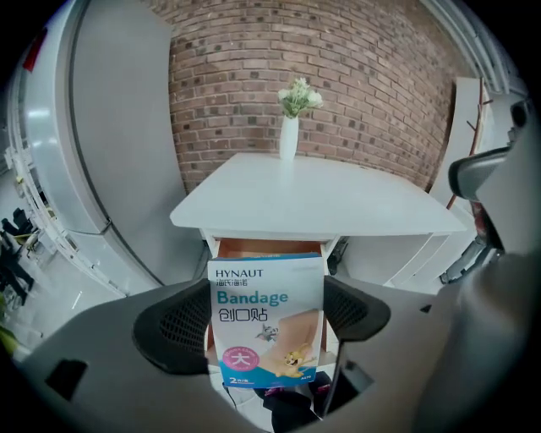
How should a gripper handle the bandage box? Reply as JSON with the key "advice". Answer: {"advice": "Hold it by its sides with light, even pressure so the thin packaging isn't crushed."}
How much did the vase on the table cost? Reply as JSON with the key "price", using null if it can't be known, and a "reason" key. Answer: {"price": null, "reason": "I can't tell the price of the vase from a photo."}
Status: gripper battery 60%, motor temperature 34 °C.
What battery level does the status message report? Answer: The gripper battery is reported at 60%.
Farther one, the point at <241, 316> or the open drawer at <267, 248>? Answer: For the point at <241, 316> versus the open drawer at <267, 248>, the deeper object is the open drawer at <267, 248>.
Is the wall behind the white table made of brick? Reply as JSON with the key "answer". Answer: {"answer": "yes"}
